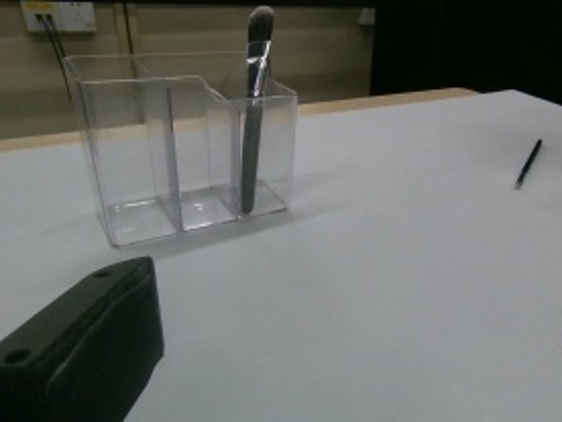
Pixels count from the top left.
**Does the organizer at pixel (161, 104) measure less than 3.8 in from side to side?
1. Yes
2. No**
2. No

